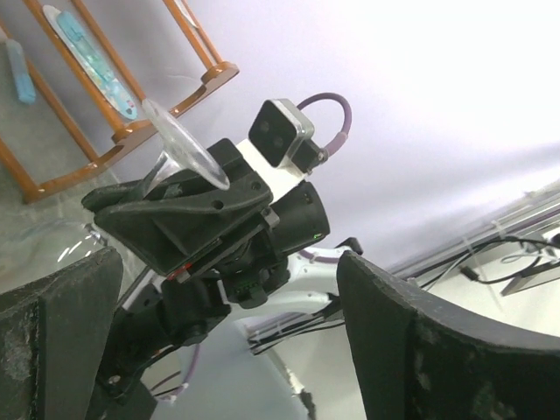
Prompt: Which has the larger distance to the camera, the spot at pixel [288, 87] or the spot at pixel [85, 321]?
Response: the spot at pixel [288, 87]

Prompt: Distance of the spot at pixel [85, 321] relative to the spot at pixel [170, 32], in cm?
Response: 65.1 centimetres

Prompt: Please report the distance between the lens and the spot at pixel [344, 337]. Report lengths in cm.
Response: 105.9 centimetres

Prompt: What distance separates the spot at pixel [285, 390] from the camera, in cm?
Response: 85.7 centimetres

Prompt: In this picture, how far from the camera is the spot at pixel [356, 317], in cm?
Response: 12.5 centimetres

